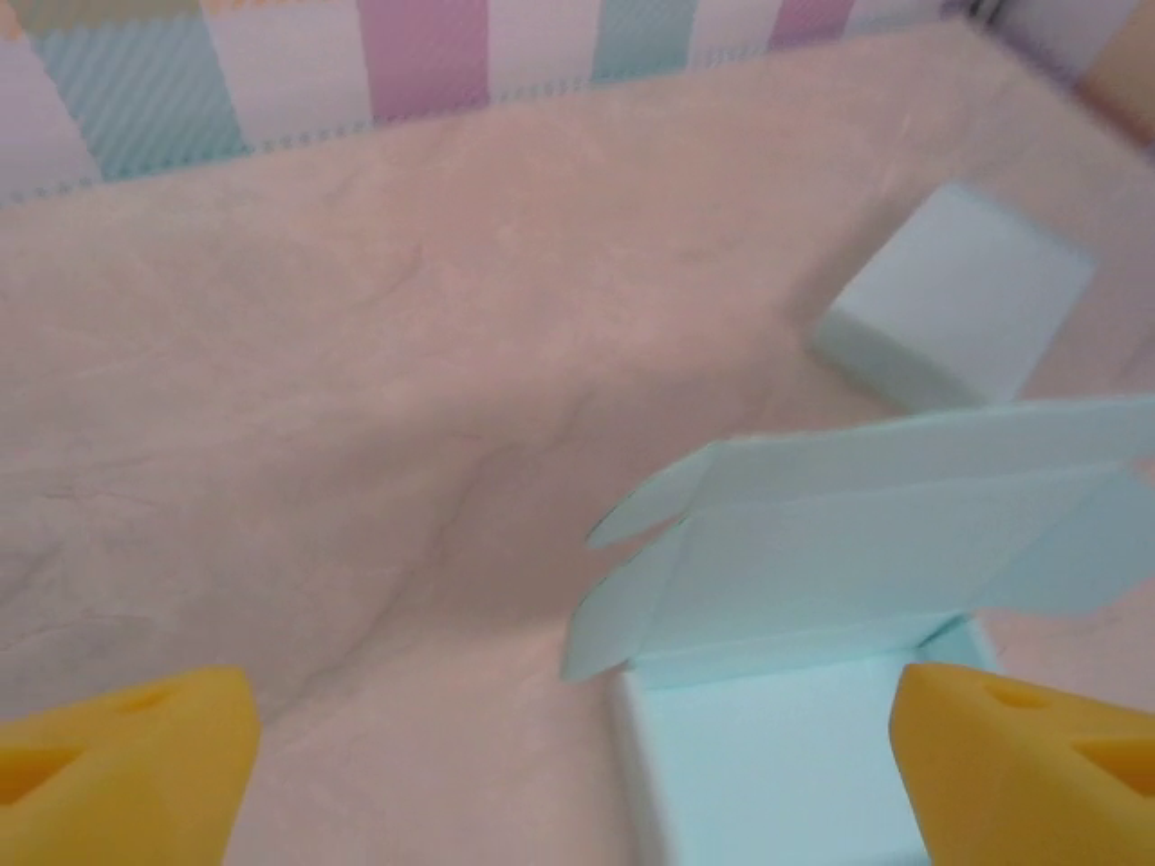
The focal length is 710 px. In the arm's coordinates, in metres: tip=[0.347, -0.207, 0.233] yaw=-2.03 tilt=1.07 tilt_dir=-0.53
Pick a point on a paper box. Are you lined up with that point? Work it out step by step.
Paper box: at (823, 560)
Going straight down, the gripper lands at: (503, 848)
Gap right in the image ≈ 0.093 m
Gap up in the image ≈ 0.069 m
Image right, in the arm's axes = (cos(yaw), sin(yaw)) = (cos(-2.03), sin(-2.03)) = (-0.443, -0.896)
Image up, in the arm's axes = (-sin(yaw), cos(yaw)) = (0.896, -0.443)
Move = gap right × image right + gap up × image up = 0.093 × (-0.443, -0.896) + 0.069 × (0.896, -0.443) = (0.021, -0.114) m
New position = tip + move = (0.347, -0.207) + (0.021, -0.114) = (0.368, -0.321) m
Length of the move = √(0.021² + (-0.114)²) = 0.116 m
Lined up (within 0.02 m)? 0.116 ≥ 0.02, so no
